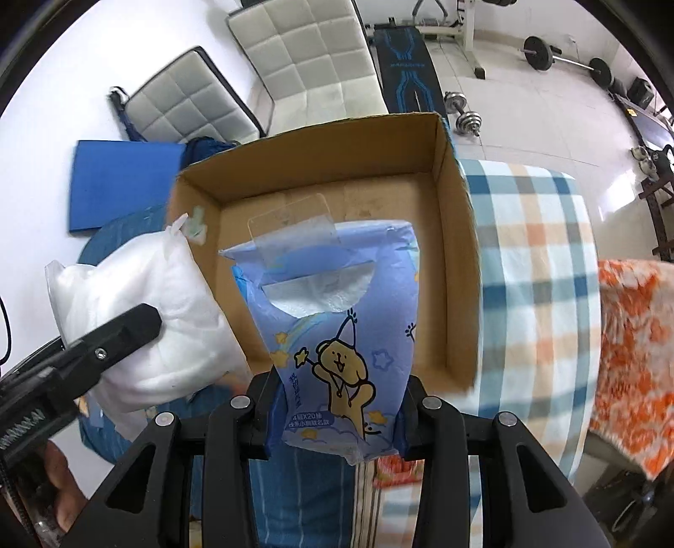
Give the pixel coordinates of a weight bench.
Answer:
[405, 59]

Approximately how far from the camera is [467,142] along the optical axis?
3.165 feet

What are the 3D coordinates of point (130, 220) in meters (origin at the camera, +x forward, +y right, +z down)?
(0.442, -0.464, -0.149)

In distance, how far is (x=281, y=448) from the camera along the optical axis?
0.991 feet

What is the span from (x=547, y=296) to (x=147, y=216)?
69.7cm

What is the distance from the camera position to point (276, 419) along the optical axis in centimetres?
7.4

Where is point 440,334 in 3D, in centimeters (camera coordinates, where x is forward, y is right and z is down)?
(26.5, 11.6, 5.3)

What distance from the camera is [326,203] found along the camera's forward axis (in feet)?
1.02

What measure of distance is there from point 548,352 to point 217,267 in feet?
1.52

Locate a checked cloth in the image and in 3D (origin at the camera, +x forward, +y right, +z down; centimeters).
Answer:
(535, 253), at (24.4, 24.4, -3.9)

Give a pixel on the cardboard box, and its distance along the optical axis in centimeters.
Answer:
(459, 261), 20.7 centimeters

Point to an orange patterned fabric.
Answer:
(632, 337)

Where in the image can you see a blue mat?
[122, 181]

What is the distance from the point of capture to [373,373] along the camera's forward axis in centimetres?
7.6

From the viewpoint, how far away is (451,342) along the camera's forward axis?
23.6 cm

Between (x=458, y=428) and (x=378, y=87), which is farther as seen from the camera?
(x=378, y=87)

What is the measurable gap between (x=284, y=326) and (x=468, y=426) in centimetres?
6.6

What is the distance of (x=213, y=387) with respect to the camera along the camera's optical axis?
342mm

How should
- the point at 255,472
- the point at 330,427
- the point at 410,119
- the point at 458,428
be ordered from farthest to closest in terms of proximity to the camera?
the point at 255,472 > the point at 410,119 > the point at 330,427 > the point at 458,428

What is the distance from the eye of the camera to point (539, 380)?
0.22m

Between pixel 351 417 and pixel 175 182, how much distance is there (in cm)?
34.7

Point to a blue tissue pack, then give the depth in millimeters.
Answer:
(337, 329), 76 millimeters

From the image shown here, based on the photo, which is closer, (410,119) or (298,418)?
(298,418)
